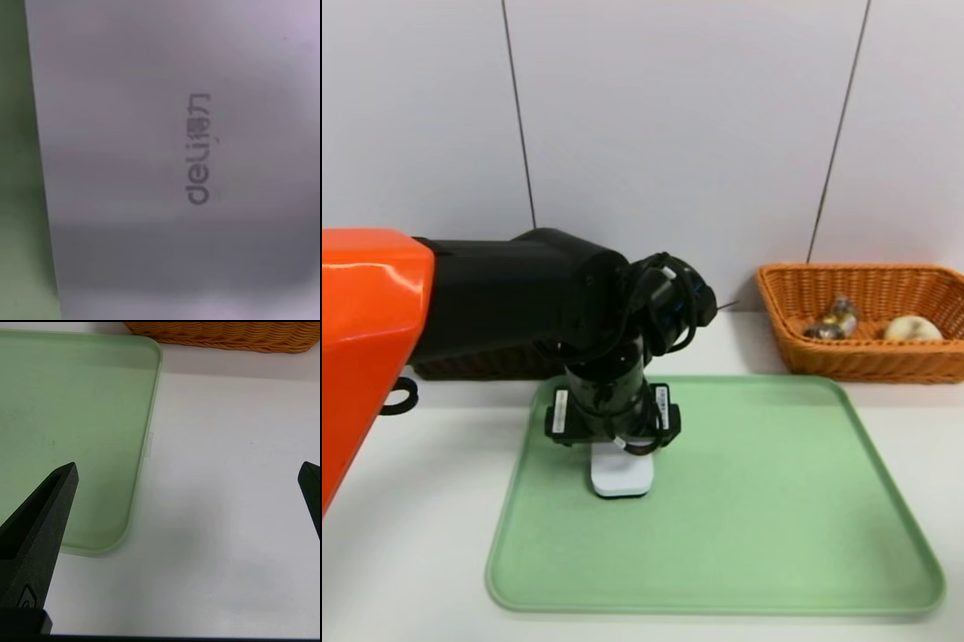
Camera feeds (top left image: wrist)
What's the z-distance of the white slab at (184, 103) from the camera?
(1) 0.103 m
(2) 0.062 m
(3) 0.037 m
1
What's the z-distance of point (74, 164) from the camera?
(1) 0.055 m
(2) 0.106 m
2
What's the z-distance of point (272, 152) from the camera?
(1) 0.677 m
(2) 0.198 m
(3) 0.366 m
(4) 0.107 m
4
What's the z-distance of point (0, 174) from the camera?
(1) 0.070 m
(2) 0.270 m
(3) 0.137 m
3
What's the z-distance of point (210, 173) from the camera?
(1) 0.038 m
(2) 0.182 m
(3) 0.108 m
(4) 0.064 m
3
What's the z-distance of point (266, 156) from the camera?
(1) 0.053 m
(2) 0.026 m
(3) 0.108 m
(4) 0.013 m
3
